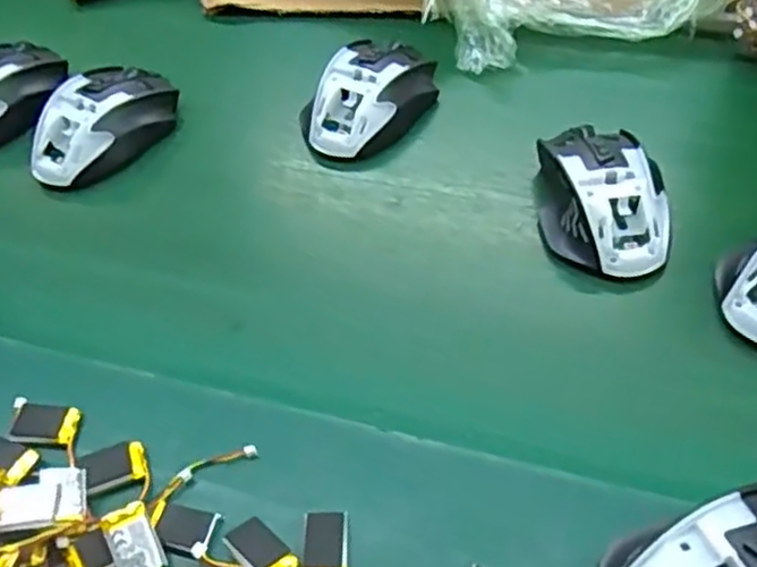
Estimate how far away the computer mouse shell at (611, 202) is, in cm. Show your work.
Edges: (620, 129), (620, 279)
Actual size ≈ 9.0 cm
Size in pixels = 279 − 129 = 150 px
Focal length ≈ 790 px
Distance = focal length × actual size ÷ size in pixels = 790 × 9.0 ÷ 150 = 47.4 cm
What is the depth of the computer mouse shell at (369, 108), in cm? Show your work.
Edges: (309, 101), (436, 100)
Actual size ≈ 8.9 cm
Size in pixels = √((436 − 309)² + (101 − 100)²) = 127 px
Distance = focal length × actual size ÷ size in pixels = 790 × 8.9 ÷ 127 = 55.4 cm
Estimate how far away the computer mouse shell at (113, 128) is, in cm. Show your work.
Edges: (33, 177), (165, 78)
Actual size ≈ 11.9 cm
Size in pixels = √((165 − 33)² + (177 − 78)²) = 165 px
Distance = focal length × actual size ÷ size in pixels = 790 × 11.9 ÷ 165 = 57.0 cm
